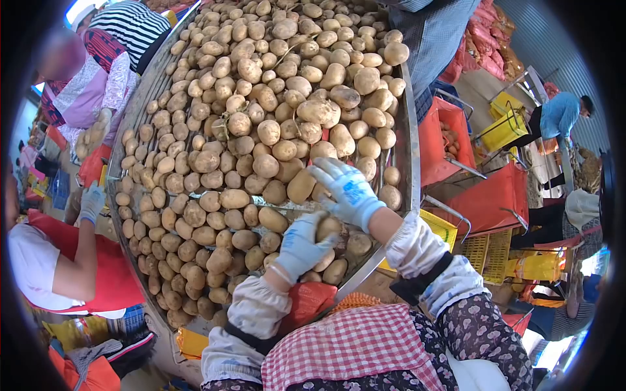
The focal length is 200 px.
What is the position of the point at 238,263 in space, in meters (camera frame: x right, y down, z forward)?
(-0.166, 0.146, 0.427)

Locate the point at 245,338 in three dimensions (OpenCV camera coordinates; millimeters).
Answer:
(-111, 237, 271)

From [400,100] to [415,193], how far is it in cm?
28.4

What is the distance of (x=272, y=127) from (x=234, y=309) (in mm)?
366

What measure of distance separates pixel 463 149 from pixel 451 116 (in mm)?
185

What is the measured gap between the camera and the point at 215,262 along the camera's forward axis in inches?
15.06

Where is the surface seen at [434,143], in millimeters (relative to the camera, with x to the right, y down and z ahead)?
(477, -221, 640)

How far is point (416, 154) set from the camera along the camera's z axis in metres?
0.431

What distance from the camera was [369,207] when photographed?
339mm

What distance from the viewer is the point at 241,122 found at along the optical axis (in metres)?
0.401

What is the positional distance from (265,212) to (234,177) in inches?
4.40

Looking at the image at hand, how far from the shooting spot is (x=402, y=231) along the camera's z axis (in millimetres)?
306

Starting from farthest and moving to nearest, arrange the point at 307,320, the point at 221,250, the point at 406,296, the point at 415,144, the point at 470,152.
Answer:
the point at 470,152 > the point at 415,144 > the point at 221,250 > the point at 307,320 > the point at 406,296

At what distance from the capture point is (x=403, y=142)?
0.489 meters

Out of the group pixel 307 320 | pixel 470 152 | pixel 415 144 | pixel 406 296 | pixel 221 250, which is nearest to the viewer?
pixel 406 296

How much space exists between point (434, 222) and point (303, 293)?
0.465m

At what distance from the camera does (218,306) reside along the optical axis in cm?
43.1

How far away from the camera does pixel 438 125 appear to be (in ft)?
2.032

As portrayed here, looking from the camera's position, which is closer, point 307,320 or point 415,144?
point 307,320

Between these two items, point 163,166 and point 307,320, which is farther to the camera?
point 163,166

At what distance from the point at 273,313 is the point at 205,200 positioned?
295 mm

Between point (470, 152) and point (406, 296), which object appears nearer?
point (406, 296)

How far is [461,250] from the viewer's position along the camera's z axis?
3.598ft
